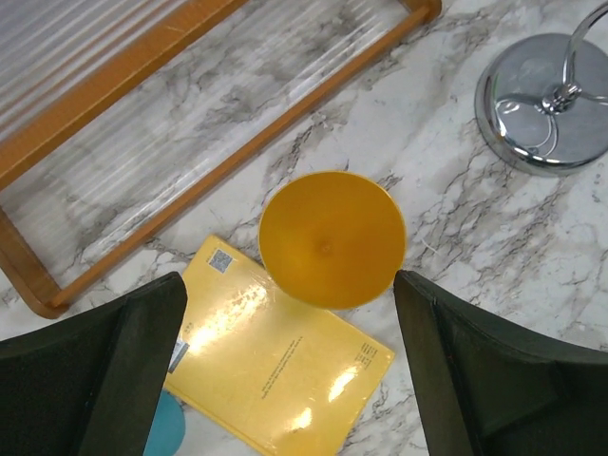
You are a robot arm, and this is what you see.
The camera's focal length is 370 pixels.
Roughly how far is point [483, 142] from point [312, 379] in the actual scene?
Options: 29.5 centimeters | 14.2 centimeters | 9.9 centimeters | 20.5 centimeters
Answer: 29.5 centimeters
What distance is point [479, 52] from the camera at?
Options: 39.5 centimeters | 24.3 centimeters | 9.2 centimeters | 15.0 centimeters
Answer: 39.5 centimeters
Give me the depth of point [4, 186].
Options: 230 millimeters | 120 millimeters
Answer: 230 millimeters
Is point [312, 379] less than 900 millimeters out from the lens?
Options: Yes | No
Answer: Yes
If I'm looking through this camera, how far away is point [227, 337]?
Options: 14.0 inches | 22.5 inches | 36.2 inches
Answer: 14.0 inches
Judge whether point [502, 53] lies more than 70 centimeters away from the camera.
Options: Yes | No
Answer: No
